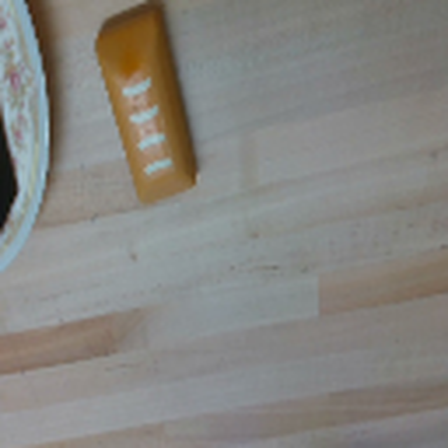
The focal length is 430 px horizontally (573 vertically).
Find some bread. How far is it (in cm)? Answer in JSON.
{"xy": [145, 103], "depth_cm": 31.0}
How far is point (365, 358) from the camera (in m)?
0.42
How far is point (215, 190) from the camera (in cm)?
35.9
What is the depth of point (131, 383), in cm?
43.5
